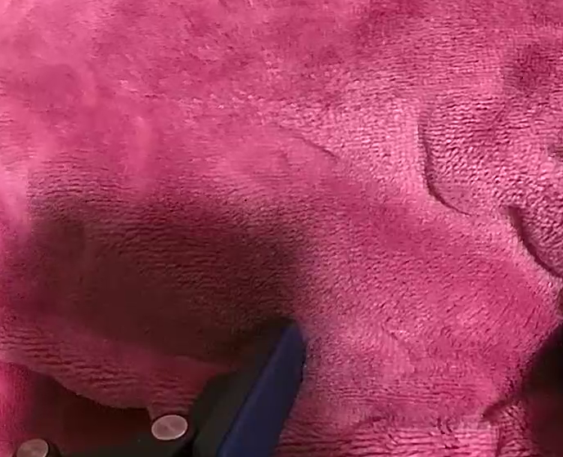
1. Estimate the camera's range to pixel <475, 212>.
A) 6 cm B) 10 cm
B
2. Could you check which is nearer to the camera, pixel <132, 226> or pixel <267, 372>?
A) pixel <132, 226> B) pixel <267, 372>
B
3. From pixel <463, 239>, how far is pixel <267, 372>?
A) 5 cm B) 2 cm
A
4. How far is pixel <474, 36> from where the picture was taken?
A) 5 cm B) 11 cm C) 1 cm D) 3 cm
B
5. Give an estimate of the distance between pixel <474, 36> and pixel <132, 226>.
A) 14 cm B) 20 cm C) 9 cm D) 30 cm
C
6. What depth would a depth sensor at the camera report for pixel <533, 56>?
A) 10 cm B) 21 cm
A
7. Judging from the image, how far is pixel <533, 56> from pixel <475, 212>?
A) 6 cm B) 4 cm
B
